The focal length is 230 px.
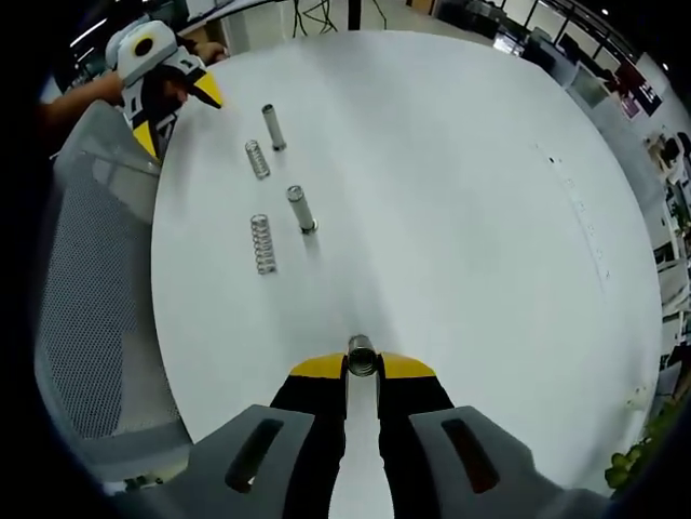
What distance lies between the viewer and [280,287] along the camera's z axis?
7.13 inches

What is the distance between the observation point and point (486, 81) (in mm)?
308

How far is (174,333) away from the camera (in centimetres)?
16.4

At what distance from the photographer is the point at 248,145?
0.726 feet

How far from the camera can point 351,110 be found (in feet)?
0.81

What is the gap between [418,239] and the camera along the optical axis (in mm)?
197

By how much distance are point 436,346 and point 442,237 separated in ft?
0.32

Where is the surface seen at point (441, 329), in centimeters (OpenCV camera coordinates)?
(7.2, 6.1, 17.3)

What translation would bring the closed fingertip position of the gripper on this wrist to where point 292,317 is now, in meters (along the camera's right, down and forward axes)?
(-0.053, -0.013, 0.049)

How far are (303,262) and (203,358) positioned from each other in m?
0.13

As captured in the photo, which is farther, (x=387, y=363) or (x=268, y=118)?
(x=268, y=118)

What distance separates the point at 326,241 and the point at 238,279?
8.6 cm

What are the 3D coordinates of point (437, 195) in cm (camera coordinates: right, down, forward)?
(8.4, -6.0, 21.2)

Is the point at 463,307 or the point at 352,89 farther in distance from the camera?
the point at 352,89

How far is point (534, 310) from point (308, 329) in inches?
8.84

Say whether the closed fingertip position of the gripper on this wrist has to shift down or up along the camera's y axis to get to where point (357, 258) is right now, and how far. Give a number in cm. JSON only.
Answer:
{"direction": "up", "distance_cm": 5.9}

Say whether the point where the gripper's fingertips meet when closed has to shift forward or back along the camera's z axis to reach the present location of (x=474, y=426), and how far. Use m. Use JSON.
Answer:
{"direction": "back", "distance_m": 0.081}

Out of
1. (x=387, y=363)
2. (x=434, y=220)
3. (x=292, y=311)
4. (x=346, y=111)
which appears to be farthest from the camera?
(x=346, y=111)

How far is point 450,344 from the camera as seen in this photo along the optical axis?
0.556 ft

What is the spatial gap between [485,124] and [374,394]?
1.194ft

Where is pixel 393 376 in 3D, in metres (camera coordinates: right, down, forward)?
(0.016, 0.049, 0.082)

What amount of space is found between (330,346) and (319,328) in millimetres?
17

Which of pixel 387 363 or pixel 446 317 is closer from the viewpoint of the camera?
pixel 387 363

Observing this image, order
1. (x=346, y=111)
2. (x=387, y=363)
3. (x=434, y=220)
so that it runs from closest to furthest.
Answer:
(x=387, y=363), (x=434, y=220), (x=346, y=111)

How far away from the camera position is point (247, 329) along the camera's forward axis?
0.17m

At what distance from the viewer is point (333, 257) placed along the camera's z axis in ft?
0.62

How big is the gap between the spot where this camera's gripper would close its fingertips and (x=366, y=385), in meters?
0.05
